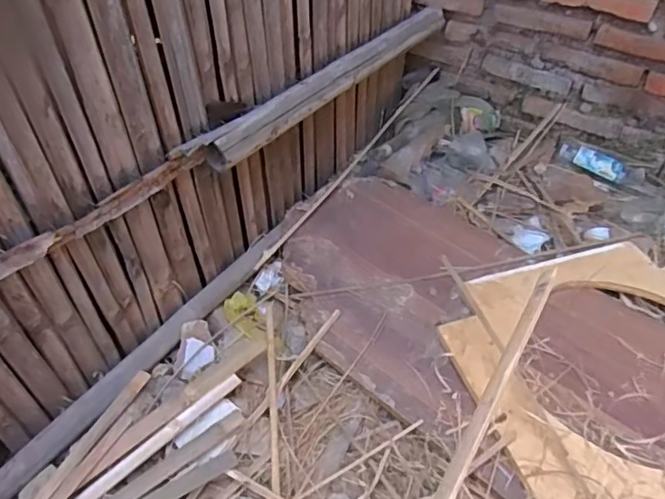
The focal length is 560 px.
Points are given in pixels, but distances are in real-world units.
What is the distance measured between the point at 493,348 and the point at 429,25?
0.736 m

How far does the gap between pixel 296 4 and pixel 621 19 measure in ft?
2.143

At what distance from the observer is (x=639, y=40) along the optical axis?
3.769 feet

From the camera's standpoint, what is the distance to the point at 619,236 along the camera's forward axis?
1.116m

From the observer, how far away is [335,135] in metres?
1.241

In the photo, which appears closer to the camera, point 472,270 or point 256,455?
point 256,455

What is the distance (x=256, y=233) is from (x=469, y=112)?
63.1 cm

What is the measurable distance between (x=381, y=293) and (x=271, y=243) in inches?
9.54

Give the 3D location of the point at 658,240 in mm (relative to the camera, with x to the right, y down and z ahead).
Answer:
(613, -19, 1133)

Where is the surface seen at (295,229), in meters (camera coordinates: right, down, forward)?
(-0.078, -0.042, 1.128)

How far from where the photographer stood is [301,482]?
0.808 meters

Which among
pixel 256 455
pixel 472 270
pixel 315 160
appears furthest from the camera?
pixel 315 160

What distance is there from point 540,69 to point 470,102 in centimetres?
16.2

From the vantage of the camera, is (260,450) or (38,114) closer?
(38,114)

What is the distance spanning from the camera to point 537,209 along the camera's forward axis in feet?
3.968

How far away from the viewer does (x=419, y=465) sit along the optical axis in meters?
0.826

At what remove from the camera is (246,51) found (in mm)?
899

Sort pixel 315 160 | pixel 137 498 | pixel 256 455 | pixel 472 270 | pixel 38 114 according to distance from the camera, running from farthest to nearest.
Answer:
1. pixel 315 160
2. pixel 472 270
3. pixel 256 455
4. pixel 137 498
5. pixel 38 114

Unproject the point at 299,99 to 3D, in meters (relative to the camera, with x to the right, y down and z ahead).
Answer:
(-0.060, -0.263, 0.976)

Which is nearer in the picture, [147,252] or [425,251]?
[147,252]

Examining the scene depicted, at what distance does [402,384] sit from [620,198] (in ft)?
2.226

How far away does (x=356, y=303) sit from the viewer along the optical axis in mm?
997

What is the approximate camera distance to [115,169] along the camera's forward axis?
768mm
